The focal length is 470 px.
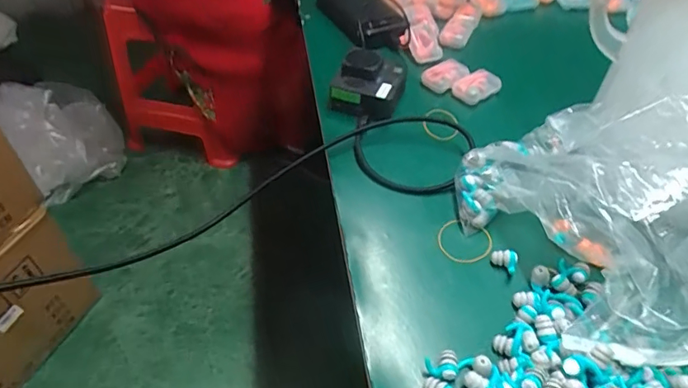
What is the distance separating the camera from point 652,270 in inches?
11.70

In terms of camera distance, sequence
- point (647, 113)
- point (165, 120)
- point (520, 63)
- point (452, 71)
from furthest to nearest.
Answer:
1. point (165, 120)
2. point (520, 63)
3. point (452, 71)
4. point (647, 113)

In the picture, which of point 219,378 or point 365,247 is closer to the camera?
point 365,247

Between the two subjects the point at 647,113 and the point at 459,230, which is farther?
the point at 459,230

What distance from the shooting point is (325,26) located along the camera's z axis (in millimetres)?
693

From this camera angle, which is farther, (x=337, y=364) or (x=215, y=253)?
(x=215, y=253)

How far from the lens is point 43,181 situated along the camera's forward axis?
1402 millimetres

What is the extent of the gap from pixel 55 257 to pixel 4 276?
0.311ft

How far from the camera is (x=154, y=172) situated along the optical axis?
1478 mm

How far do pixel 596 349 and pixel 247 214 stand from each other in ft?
3.461

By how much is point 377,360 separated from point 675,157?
10.50 inches

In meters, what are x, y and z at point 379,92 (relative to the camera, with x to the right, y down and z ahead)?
(0.038, -0.107, 0.491)

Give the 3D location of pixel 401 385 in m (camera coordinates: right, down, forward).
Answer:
(0.039, 0.132, 0.322)

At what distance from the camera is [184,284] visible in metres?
1.218

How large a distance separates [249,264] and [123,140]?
0.718 m

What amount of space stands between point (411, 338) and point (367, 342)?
1.32 inches

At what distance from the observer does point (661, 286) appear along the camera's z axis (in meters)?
0.300

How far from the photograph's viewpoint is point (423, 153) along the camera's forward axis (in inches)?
20.19

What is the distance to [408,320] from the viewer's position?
0.355 meters

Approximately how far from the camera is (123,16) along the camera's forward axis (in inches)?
52.61

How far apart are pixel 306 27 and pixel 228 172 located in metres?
0.846

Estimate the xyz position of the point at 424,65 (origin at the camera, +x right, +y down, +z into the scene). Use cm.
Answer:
(9.8, -15.6, 57.1)

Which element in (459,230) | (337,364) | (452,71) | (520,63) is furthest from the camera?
(337,364)
